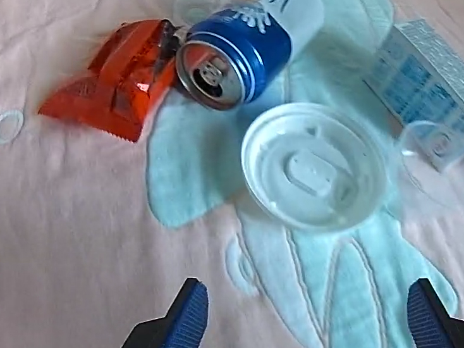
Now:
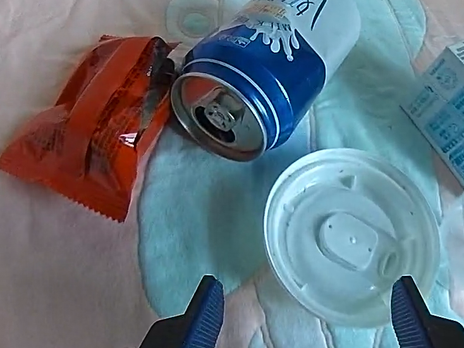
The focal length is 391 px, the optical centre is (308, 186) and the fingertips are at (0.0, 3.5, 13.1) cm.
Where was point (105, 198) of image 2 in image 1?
[125, 126]
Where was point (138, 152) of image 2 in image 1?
[150, 102]
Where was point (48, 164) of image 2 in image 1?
[82, 106]
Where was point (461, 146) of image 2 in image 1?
[411, 107]
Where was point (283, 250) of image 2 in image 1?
[258, 176]
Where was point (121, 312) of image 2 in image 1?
[129, 216]
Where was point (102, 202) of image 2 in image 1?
[123, 128]
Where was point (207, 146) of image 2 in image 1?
[201, 101]
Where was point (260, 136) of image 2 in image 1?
[240, 88]
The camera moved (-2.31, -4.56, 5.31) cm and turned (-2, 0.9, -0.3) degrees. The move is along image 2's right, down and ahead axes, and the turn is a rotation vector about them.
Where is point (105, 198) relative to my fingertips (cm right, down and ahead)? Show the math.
Same point in image 1: (125, 126)
Lens distortion: too large to triangulate
Depth: about 14.4 cm
Right of the camera: about -8.3 cm
Down from the camera: about 0.5 cm
From the fingertips = (right, down, depth) - fingertips = (-8.3, 0.5, 14.4) - (0.0, 3.5, 13.1) = (-8.3, -3.0, 1.3) cm
Is that point where the fingertips would close? no
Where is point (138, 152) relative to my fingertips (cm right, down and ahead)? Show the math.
Same point in image 1: (150, 102)
Lens distortion: too large to triangulate
Depth: about 16.7 cm
Right of the camera: about -7.8 cm
Down from the camera: about -1.6 cm
From the fingertips = (right, down, depth) - fingertips = (-7.8, -1.6, 16.7) - (0.0, 3.5, 13.1) = (-7.8, -5.1, 3.6) cm
Is that point where the fingertips would close? no
